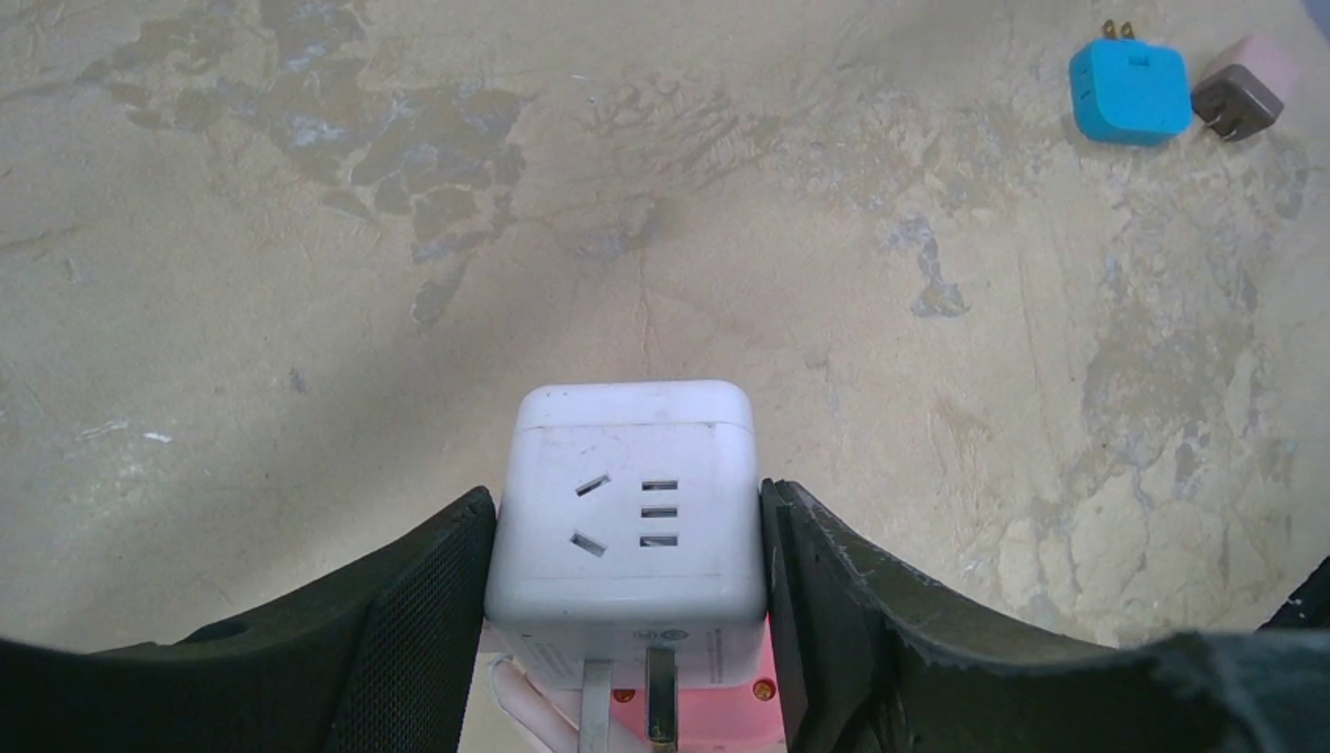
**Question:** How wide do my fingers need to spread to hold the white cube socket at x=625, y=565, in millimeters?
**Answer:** 54

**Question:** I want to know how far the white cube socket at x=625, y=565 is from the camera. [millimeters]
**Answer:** 131

